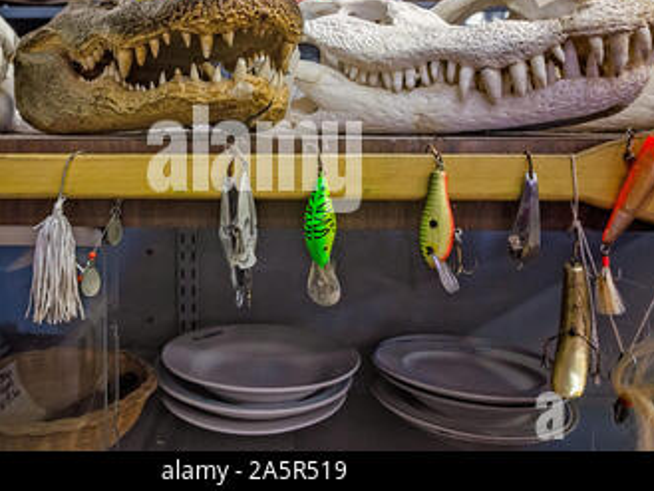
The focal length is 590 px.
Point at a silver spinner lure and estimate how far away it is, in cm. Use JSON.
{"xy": [239, 229], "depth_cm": 43.0}
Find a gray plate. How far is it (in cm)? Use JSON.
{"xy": [464, 424], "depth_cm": 56.1}
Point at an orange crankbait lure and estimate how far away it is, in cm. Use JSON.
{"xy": [633, 205], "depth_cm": 41.7}
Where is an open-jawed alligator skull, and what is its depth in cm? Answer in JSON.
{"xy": [478, 62], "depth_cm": 49.9}
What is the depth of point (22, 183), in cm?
44.3
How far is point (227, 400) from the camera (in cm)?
56.6
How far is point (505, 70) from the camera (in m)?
0.502
